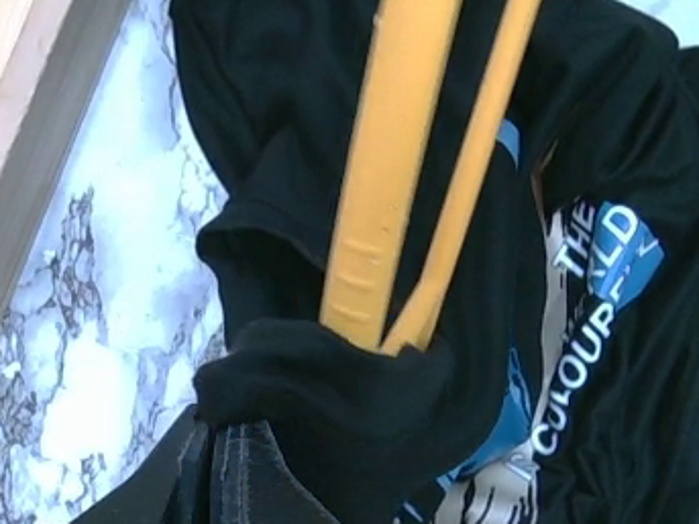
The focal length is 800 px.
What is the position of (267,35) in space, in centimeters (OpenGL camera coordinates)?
(-3.6, 9.6, -34.8)

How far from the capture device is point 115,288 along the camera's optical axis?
35.8cm

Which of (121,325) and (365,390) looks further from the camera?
(121,325)

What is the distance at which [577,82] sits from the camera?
32.1 centimetres

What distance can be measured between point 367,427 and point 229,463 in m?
0.04

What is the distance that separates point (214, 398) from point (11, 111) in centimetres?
23.5

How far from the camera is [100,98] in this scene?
0.37m

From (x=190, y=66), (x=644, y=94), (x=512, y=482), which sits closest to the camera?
(x=512, y=482)

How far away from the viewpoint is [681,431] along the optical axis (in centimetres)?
33.1

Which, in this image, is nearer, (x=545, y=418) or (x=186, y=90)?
(x=545, y=418)

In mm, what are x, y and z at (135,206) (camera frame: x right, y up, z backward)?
(-99, 25, -364)

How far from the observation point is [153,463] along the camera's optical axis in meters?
0.11

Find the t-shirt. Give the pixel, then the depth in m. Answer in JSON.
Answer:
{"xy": [312, 406], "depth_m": 0.136}

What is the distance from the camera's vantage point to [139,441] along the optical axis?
34.7cm

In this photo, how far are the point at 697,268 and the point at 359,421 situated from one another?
0.24 metres

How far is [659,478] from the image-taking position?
0.33 meters

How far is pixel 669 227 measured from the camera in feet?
1.10

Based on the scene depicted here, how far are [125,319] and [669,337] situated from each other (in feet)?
0.76
